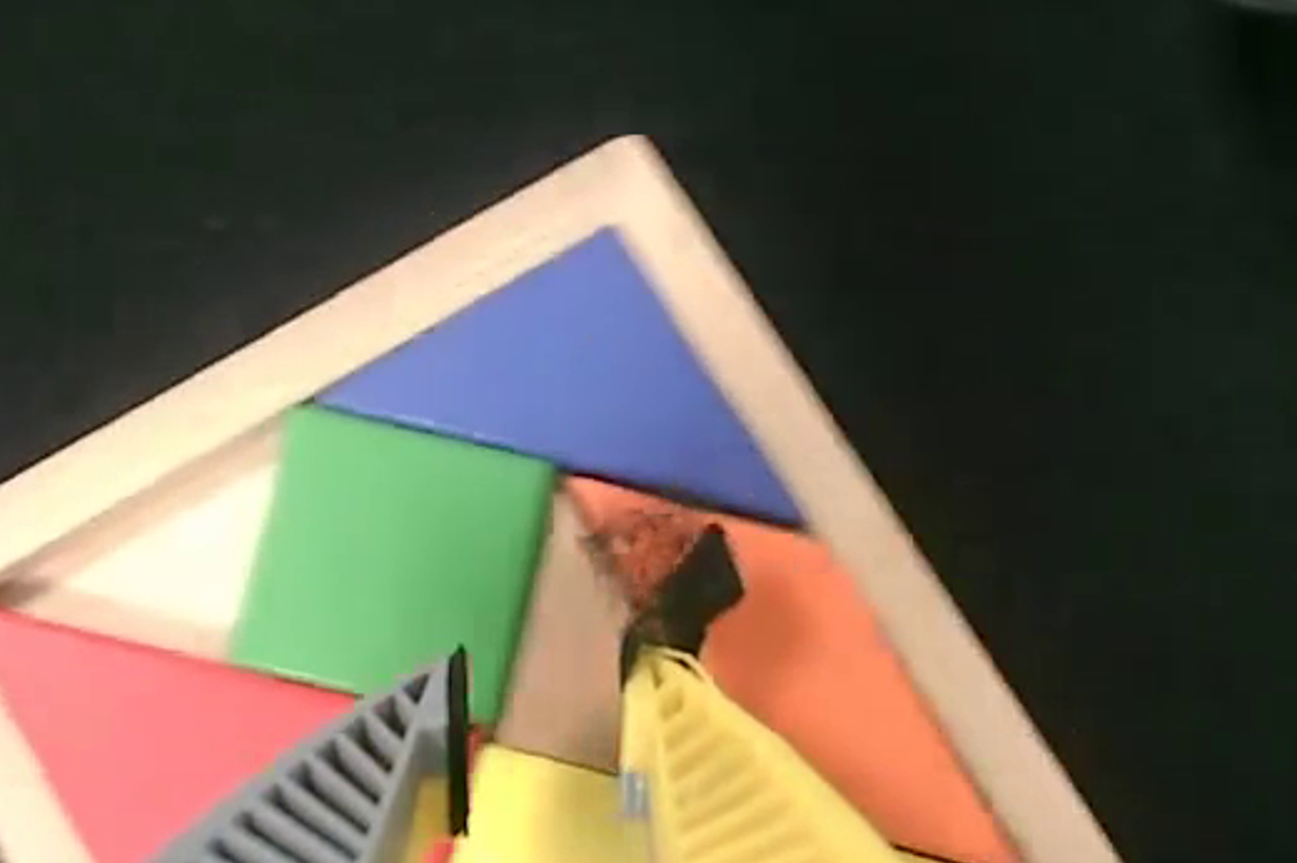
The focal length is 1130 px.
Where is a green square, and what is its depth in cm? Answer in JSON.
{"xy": [390, 554], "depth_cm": 14.8}
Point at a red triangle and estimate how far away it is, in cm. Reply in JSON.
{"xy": [130, 722], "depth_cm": 14.3}
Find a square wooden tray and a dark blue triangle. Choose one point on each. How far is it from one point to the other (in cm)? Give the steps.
Square wooden tray: at (846, 522), depth ≈ 15.3 cm
Dark blue triangle: at (569, 387), depth ≈ 15.5 cm
Difference in the image plane ≈ 4.2 cm
Depth difference = 15.5 - 15.3 = 0.2 cm
Distance = √(difference in the image plane² + depth difference²) = √(4.2² + 0.2²) = 4.2 cm
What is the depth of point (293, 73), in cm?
16.3
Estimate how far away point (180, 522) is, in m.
0.152
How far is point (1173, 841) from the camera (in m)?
0.153
